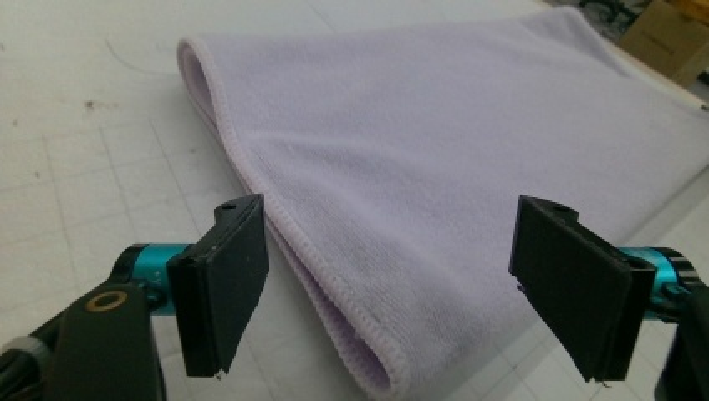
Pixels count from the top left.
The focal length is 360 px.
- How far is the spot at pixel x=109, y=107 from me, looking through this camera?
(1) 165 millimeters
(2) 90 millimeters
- 1
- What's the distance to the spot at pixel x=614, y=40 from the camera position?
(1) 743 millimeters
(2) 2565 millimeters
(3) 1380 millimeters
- 2
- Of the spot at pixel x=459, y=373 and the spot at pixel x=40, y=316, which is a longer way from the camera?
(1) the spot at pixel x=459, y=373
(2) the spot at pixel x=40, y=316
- 1
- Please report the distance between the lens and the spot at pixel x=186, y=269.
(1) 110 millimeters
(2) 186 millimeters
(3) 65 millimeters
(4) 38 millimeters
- 3
